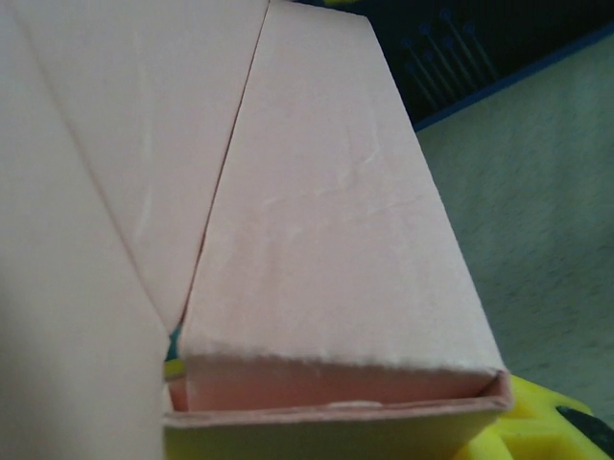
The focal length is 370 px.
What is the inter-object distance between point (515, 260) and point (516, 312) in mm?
54

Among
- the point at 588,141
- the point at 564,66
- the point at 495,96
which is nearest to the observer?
the point at 588,141

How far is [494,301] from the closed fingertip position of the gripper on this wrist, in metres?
0.25

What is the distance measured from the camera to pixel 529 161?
38.5 centimetres

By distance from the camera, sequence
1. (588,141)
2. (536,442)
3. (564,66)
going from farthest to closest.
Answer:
(564,66) → (588,141) → (536,442)

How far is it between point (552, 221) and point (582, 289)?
0.255 feet

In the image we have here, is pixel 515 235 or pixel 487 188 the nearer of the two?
pixel 515 235

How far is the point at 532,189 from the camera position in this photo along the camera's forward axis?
352mm

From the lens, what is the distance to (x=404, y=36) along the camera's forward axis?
2.044 ft

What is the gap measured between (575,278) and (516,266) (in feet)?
0.15

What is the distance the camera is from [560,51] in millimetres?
518

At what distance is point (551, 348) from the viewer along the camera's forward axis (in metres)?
0.23

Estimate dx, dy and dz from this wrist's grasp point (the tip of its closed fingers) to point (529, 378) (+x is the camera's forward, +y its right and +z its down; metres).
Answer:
(0.138, 0.138, 0.059)

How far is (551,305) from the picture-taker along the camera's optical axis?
0.839ft

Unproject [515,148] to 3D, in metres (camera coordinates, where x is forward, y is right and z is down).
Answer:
(0.421, 0.237, -0.093)

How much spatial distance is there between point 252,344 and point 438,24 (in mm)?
673

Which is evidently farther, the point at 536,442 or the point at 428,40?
the point at 428,40

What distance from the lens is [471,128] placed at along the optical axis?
20.77 inches

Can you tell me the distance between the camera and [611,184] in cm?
29.4

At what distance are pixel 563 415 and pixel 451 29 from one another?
65.6 centimetres

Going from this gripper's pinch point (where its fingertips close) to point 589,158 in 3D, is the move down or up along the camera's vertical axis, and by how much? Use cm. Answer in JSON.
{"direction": "up", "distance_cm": 9.7}

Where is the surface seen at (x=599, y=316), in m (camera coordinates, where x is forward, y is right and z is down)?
(0.229, 0.181, 0.054)

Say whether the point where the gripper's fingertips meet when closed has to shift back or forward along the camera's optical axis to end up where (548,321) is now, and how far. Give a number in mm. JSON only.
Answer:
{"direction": "forward", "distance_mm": 155}

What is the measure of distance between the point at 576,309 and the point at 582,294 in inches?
0.47

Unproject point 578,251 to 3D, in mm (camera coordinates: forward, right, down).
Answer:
(270, 199, 16)

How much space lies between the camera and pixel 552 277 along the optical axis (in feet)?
0.89
